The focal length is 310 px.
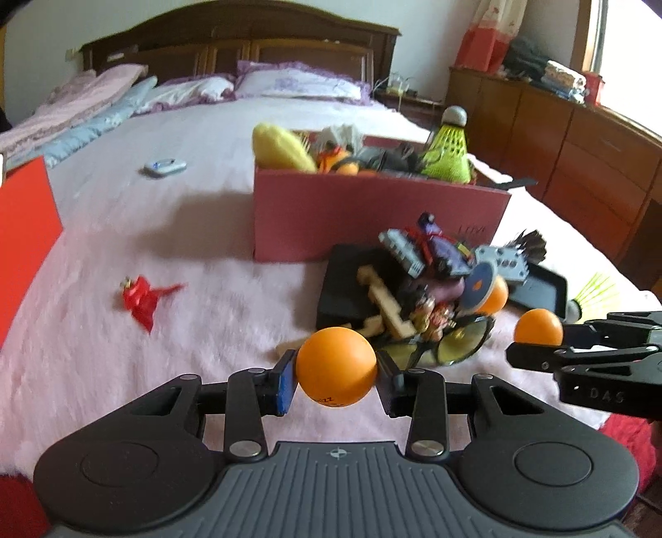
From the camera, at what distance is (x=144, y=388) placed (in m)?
0.171

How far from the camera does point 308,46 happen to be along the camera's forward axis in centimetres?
143.5

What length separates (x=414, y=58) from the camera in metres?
1.665

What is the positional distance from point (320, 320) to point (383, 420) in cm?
8.8

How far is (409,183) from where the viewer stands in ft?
0.871

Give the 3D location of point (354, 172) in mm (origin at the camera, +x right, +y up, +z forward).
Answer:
(16, 106, 282)

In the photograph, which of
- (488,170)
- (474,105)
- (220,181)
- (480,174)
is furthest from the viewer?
(474,105)

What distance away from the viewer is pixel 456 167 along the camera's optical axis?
0.974 ft

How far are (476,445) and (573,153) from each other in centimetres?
154.4

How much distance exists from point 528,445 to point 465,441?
0.455 feet

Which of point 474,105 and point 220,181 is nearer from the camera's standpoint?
point 220,181

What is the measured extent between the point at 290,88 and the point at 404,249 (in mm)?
1521

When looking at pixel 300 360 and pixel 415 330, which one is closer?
pixel 300 360

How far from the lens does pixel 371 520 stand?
4.0 centimetres

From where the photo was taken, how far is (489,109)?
149.0 centimetres

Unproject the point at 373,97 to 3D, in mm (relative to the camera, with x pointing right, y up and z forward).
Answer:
(211, 1110, 1604)

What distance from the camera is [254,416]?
0.238 feet

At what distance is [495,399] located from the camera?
77mm

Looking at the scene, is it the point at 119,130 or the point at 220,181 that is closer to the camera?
the point at 220,181

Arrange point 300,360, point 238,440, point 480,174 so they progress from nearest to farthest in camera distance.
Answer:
point 238,440 → point 300,360 → point 480,174

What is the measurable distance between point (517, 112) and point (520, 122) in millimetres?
61

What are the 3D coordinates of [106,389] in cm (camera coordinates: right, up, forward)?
(-16.2, -7.4, 16.3)
